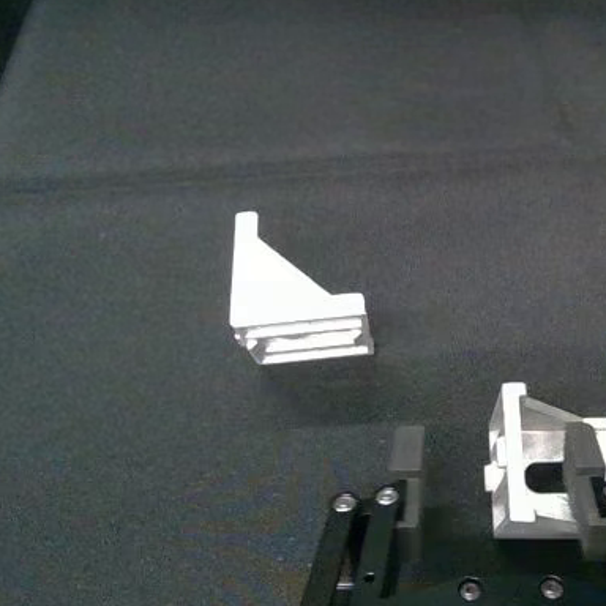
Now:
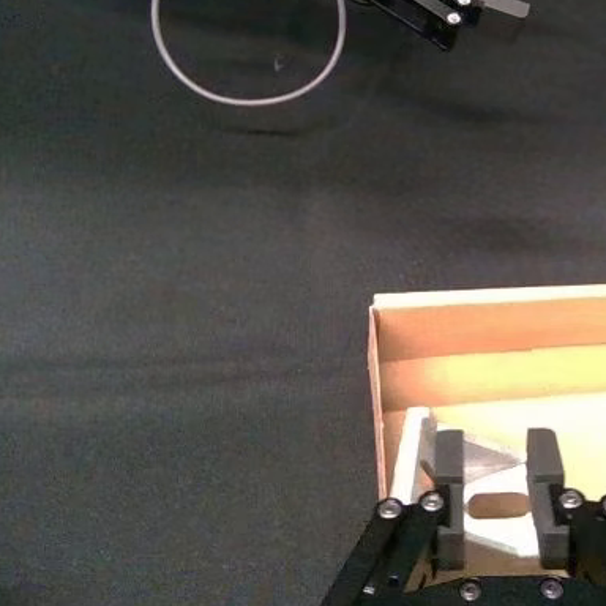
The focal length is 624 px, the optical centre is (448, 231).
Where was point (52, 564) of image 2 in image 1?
[400, 298]
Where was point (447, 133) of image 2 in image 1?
out of view
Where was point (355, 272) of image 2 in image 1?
[597, 81]
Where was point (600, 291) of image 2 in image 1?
out of view
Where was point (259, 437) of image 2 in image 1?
[547, 209]
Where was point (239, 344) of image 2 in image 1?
[510, 138]
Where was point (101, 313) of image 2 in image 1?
[384, 114]
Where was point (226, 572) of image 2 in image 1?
[546, 309]
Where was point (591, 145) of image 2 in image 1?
out of view
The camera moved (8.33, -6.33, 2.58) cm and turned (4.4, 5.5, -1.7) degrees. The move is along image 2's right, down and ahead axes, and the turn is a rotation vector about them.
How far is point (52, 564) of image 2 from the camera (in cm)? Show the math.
Match in image 1: (400, 298)
Lens distortion: small
Without the rotation = (400, 298) rotated by (-4.4, -5.5, 1.7) degrees = (335, 346)
Shift in x = 335 - 52 = 283 px
Pixels from centre = 335 - 448 = -113 px
Depth = (focal length · move right - pixels from centre · move ahead) / shift = (624 · 8.33 - (-113) · 2.58) / 283 = (5197.92 - (-291.54)) / 283 = 5489.46 / 283 = 19.4 cm
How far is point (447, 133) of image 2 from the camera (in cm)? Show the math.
Match in image 1: out of view, so can't triangulate
Depth ≈ 33.3 cm
